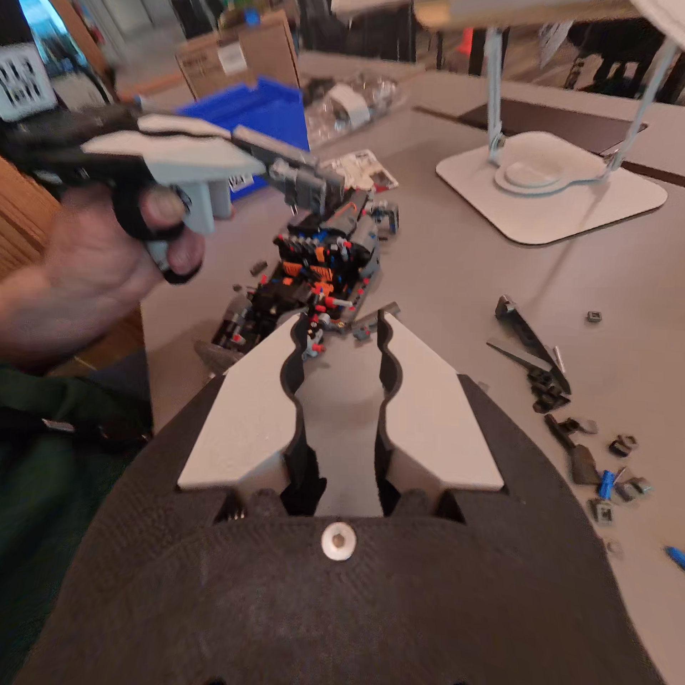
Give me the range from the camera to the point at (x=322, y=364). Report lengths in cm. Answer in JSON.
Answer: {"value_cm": 26.5}
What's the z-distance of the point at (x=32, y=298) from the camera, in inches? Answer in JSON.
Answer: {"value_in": 8.8}
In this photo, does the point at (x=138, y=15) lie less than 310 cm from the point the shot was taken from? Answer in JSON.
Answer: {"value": false}
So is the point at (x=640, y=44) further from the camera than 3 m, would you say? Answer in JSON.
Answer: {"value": false}
